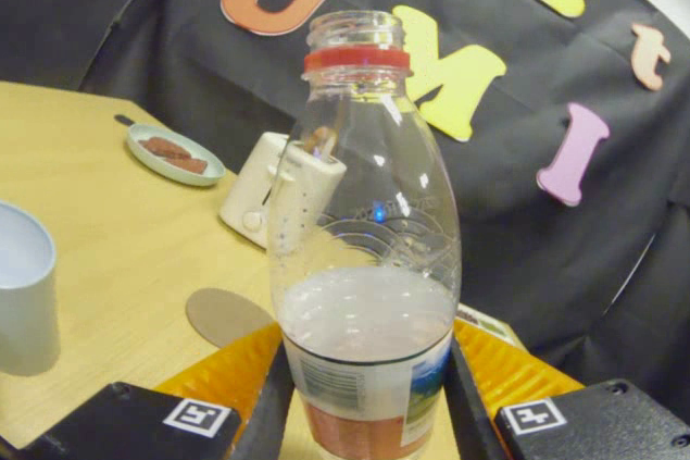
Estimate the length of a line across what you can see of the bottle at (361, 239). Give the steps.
Real span ~ 5.6 cm
Opposite edges: (268, 248), (458, 231)
Apparent span = sqrt((458 - 268)**2 + (248 - 231)**2) = 191 px
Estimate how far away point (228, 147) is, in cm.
80.2
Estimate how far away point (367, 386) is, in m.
0.093
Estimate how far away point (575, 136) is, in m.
0.828
